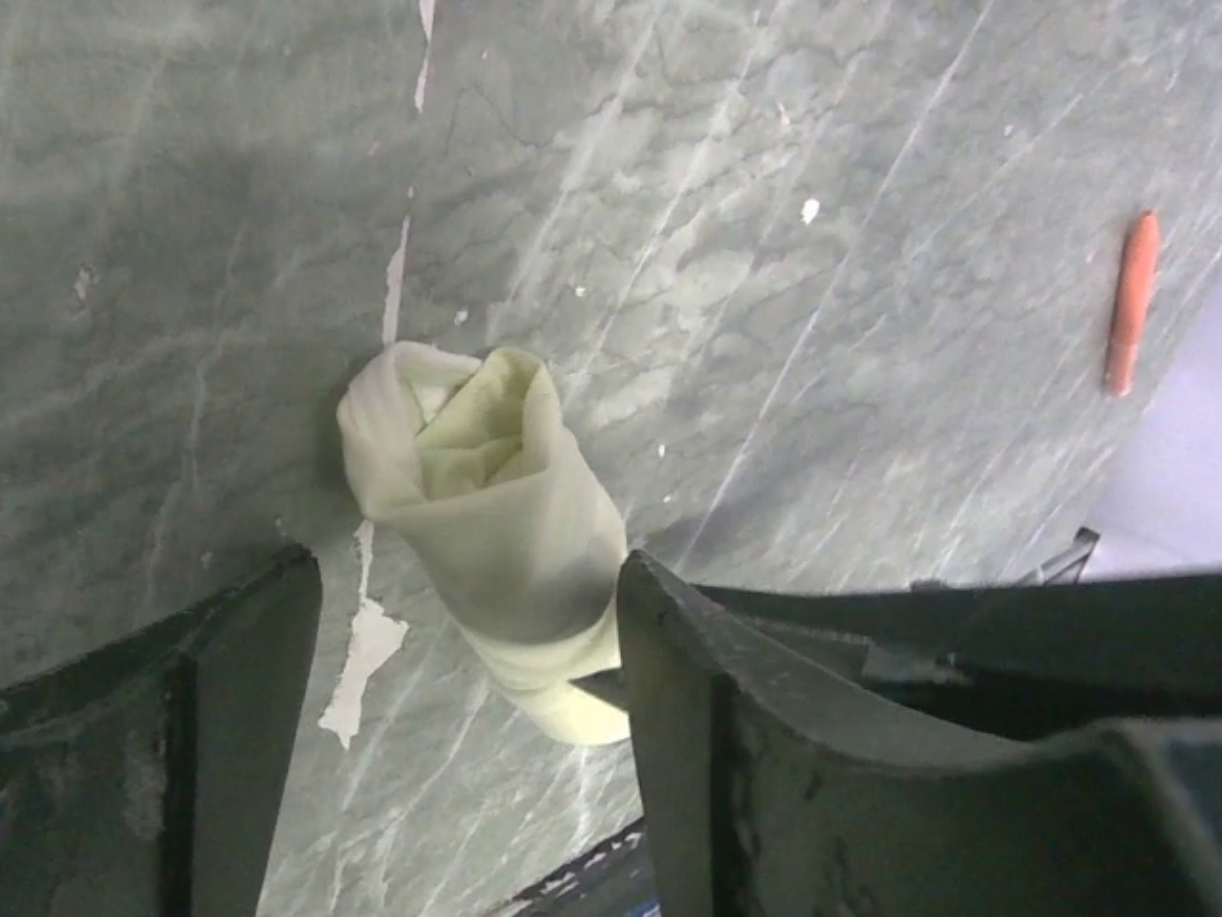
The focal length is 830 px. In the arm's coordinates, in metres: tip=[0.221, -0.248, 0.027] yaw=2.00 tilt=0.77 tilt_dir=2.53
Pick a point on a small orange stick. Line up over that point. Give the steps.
Small orange stick: pixel (1140, 256)
Where the gripper would land: (460, 560)
Offset right in the picture ≈ 0.378 m
Offset up in the picture ≈ -0.010 m (measured in the arm's xy plane; from this camera angle, the point appears above the landing spot)
Picture right, in the arm's axes = (cos(yaw), sin(yaw)) = (cos(2.00), sin(2.00)) = (-0.416, 0.909)
Picture up, in the arm's axes = (-sin(yaw), cos(yaw)) = (-0.909, -0.416)
Move = offset right × picture right + offset up × picture up = 0.378 × (-0.416, 0.909) + (-0.010) × (-0.909, -0.416) = (-0.148, 0.348) m
New position = tip + move = (0.221, -0.248) + (-0.148, 0.348) = (0.073, 0.100) m
Length of the move = √((-0.148)² + 0.348²) = 0.378 m
Already lined up (within 0.02 m)? 0.378 ≥ 0.02, so no
